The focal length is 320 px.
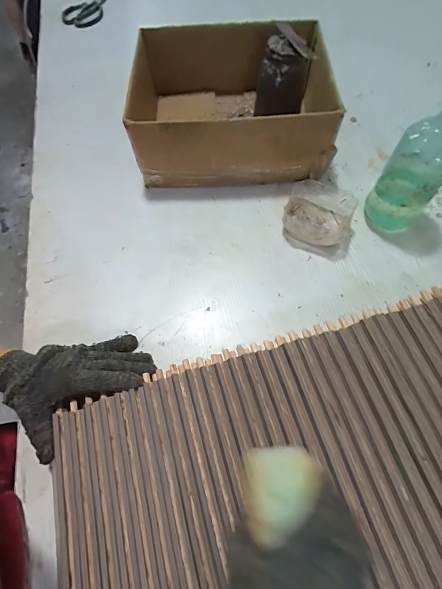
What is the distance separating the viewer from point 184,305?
18.63 inches

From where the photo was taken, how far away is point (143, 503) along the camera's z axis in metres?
0.328

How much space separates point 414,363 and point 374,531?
181mm

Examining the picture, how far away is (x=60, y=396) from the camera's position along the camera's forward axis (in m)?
0.369

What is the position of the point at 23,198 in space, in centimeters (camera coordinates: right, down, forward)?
(-95.4, -46.4, 155.9)

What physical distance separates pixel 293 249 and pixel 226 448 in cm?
30.5

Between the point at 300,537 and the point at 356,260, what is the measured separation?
1.243ft

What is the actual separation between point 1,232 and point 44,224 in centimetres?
124.2

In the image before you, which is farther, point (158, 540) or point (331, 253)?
point (331, 253)

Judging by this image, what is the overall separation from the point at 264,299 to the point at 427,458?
0.855ft

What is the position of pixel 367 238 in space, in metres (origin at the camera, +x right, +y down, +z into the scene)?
(0.229, -0.087, 0.506)

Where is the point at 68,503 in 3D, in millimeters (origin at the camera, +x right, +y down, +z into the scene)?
(-158, 217, 335)

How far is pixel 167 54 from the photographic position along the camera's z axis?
533 millimetres

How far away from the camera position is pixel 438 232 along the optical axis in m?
0.506

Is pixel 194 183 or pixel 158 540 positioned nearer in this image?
pixel 158 540

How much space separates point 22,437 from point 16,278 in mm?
1229

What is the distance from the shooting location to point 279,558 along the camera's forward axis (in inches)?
9.05

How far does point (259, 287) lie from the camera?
481 millimetres

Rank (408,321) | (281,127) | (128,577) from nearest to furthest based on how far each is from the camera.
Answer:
1. (128,577)
2. (408,321)
3. (281,127)

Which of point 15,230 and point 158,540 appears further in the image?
point 15,230

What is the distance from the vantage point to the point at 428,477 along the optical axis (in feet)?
1.068

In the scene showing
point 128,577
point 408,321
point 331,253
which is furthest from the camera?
point 331,253

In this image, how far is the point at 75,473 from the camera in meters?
0.346
